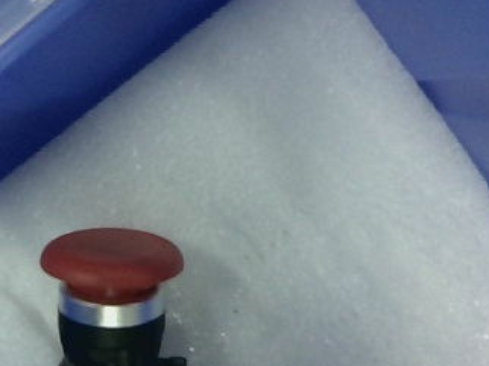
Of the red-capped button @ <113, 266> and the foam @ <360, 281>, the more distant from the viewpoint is the foam.
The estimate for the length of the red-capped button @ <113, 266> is 0.036 m.
